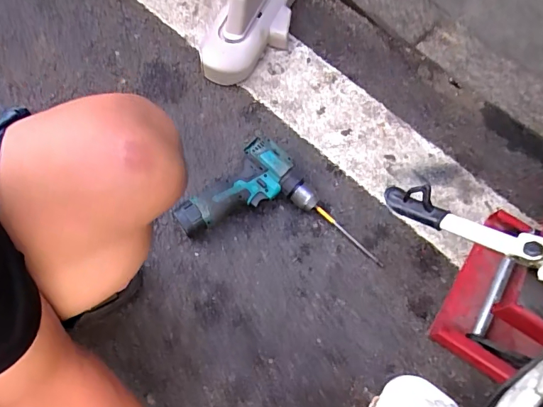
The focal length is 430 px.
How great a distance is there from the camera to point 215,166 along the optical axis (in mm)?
726

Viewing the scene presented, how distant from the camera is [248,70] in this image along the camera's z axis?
30.61 inches

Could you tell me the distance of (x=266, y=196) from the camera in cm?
67.6

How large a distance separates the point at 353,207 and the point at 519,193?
11.68 inches

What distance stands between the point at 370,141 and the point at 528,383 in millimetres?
474

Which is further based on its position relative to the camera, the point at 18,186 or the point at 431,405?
the point at 431,405

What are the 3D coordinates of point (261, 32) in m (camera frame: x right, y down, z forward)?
(-0.019, -0.310, 0.782)

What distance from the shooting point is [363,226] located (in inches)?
27.75

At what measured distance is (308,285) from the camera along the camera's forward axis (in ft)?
2.194

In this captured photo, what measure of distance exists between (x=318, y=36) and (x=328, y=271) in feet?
1.421

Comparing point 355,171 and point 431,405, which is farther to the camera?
point 355,171

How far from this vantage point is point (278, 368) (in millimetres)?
622

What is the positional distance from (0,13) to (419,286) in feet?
2.926

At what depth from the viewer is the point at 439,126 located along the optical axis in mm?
801

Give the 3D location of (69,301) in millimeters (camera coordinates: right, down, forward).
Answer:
(-153, 75, 316)

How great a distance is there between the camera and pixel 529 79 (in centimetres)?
84.3

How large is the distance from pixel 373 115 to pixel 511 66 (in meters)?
0.310

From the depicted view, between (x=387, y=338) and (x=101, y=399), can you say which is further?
(x=387, y=338)

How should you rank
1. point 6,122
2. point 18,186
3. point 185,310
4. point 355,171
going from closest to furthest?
point 18,186 < point 6,122 < point 185,310 < point 355,171

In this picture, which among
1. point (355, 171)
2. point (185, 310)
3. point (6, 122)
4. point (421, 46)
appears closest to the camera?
point (6, 122)

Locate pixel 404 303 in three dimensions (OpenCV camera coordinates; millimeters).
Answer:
(201, 152, 672)

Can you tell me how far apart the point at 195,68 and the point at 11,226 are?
558 millimetres

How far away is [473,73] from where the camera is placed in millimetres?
857
